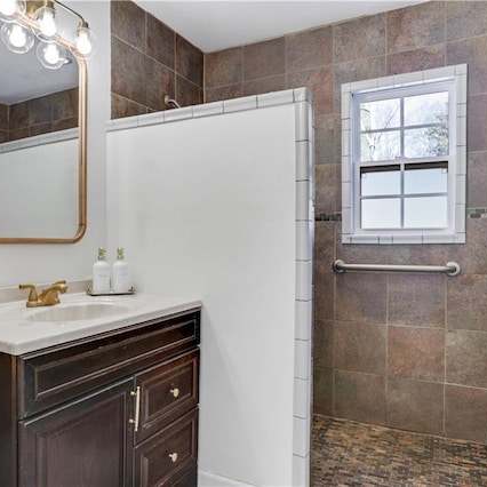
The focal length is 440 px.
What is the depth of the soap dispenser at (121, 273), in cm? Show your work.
Edge pixels: (121, 247), (121, 293)
Actual size: about 21.4 cm
Apparent size = 293 - 247 = 46 px
Depth = focal length * actual size / apparent size = 440 * 21.4 / 46 = 204.7 cm
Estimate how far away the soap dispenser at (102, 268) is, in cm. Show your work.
Edge pixels: (102, 247), (100, 294)
Actual size: about 21.8 cm
Apparent size = sqrt((102 - 100)^2 + (294 - 247)^2) = 47 px
Depth = focal length * actual size / apparent size = 440 * 21.8 / 47 = 204.1 cm
